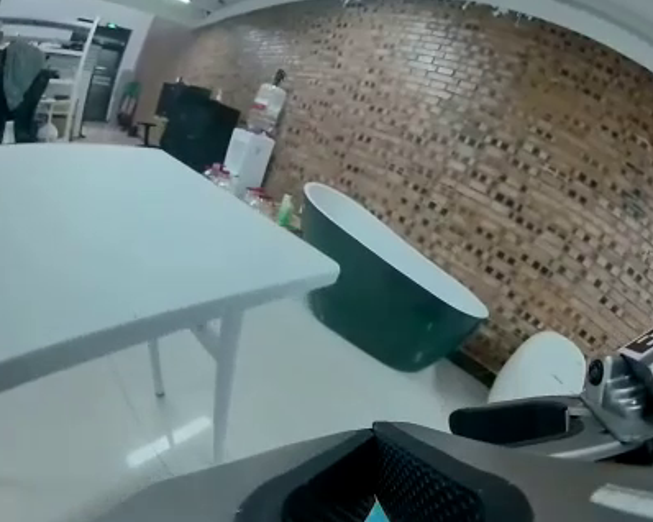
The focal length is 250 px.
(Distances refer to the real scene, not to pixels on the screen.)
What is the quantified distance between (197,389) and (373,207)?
1.509 meters

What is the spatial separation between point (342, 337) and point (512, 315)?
105.3cm

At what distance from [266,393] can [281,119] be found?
229.2 cm

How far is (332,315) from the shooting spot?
1.310 m

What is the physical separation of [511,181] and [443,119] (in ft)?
1.910

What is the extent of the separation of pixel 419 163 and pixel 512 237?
75.3 cm

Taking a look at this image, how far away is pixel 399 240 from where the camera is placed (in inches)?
62.80

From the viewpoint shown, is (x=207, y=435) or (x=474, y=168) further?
(x=474, y=168)

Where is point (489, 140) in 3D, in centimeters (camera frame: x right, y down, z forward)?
(94.1, -75.7, 124.1)

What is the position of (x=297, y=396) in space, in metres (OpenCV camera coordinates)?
(-0.124, 0.523, 0.881)

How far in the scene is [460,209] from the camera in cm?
139.1

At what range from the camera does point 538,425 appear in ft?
0.392

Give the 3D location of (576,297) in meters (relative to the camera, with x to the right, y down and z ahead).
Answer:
(1.418, 0.165, 0.986)

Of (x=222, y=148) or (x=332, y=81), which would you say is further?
(x=222, y=148)

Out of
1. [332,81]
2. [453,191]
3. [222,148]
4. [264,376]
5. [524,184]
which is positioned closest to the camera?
[264,376]

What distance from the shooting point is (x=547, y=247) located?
1.091 m

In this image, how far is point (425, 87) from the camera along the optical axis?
143.8cm

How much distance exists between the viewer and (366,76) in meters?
1.686

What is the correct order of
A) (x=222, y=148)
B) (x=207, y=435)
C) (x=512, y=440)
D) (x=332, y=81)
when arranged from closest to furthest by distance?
(x=512, y=440) → (x=207, y=435) → (x=332, y=81) → (x=222, y=148)

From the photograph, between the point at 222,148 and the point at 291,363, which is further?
the point at 222,148

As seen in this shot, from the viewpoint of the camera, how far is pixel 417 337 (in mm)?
1063

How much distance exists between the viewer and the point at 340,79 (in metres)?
1.826

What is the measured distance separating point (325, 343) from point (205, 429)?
703 millimetres
